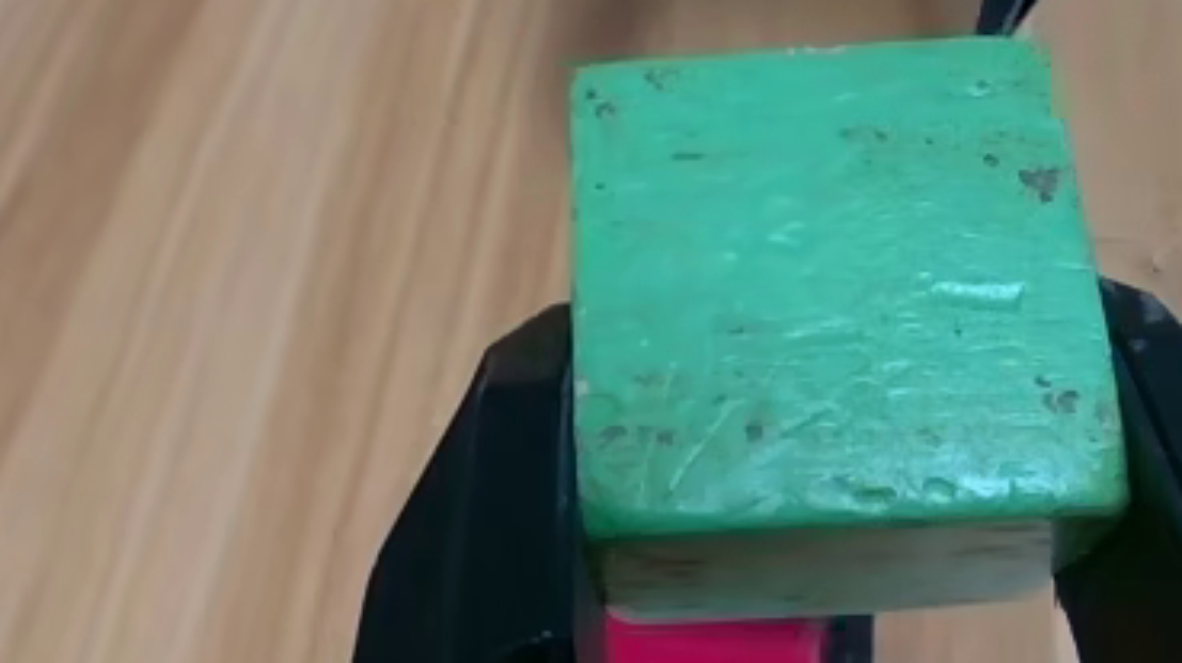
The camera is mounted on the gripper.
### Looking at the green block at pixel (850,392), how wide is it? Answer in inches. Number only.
1.7

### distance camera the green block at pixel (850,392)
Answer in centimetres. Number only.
10.0

